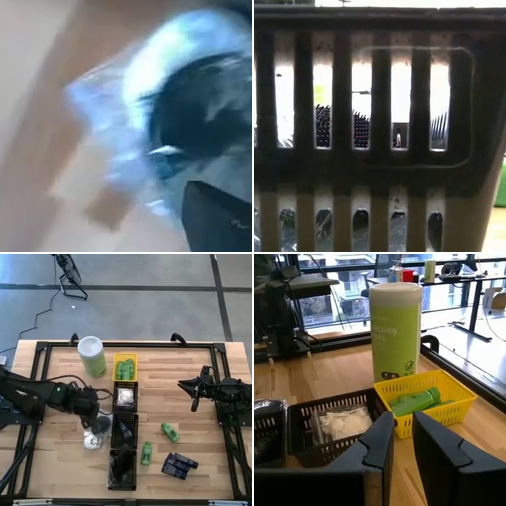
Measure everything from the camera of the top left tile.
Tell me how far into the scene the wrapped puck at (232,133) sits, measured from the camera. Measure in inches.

9.2 in

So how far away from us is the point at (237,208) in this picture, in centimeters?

9.4 cm

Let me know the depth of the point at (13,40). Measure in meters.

0.253 m

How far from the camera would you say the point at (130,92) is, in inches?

9.4 in

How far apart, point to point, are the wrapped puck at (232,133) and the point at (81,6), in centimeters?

10.8 cm

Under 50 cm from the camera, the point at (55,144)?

yes

